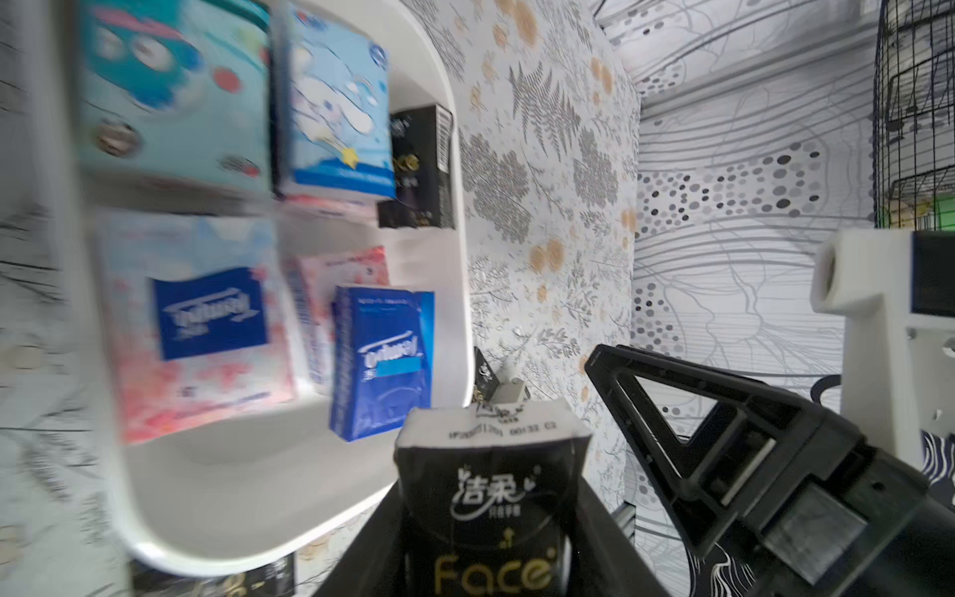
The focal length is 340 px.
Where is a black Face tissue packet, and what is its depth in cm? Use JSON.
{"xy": [491, 491], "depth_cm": 6.8}
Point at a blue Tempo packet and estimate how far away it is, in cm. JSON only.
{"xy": [383, 355], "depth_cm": 17.8}
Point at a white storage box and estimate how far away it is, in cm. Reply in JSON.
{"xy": [459, 289], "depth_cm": 22.5}
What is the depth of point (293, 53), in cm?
14.4
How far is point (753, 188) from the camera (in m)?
0.606
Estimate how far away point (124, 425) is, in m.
0.111
